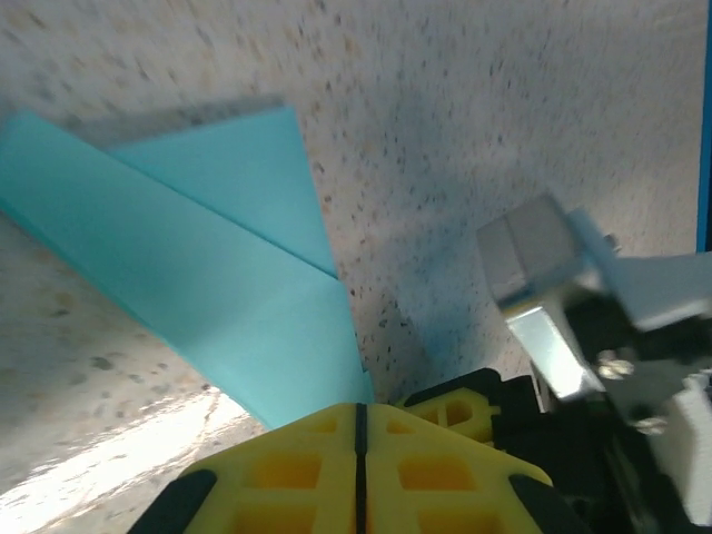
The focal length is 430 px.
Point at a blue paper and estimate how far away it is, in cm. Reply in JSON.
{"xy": [258, 317], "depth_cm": 13.4}
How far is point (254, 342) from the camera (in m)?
0.134
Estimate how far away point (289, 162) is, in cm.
13.6
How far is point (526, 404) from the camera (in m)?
0.143
